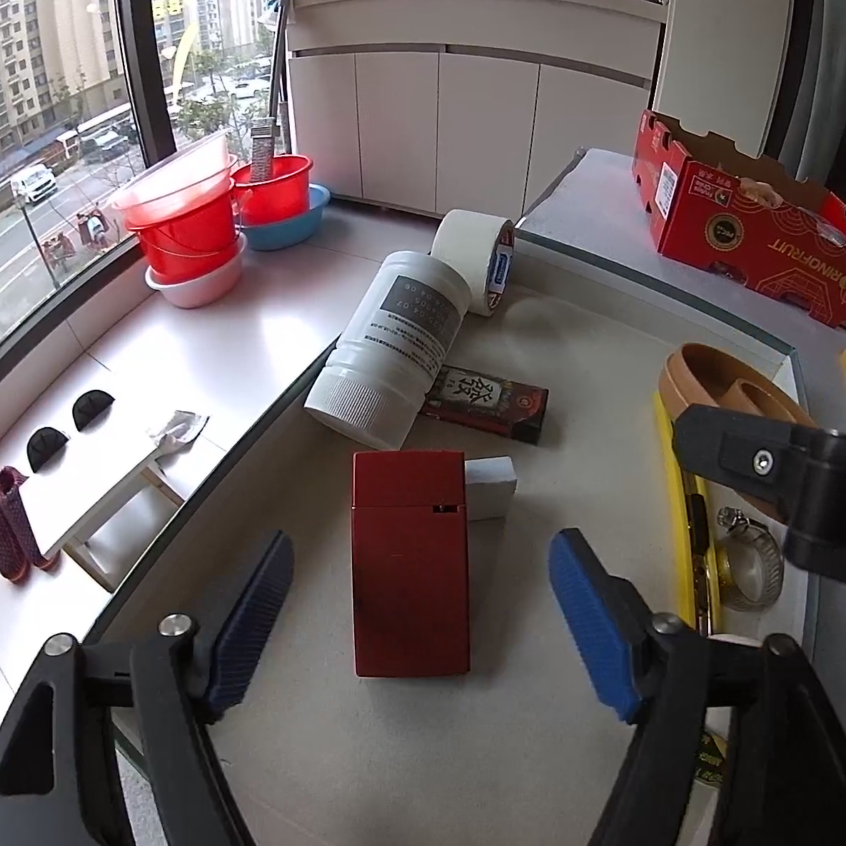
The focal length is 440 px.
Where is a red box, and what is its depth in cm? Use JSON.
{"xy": [409, 497], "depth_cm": 12.4}
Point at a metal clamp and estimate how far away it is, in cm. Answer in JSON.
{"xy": [742, 530], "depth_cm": 13.9}
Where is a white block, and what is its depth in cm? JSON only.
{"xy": [492, 482], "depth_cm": 13.7}
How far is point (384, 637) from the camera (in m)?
0.113
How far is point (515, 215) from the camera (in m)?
1.179
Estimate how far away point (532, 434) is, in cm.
17.0
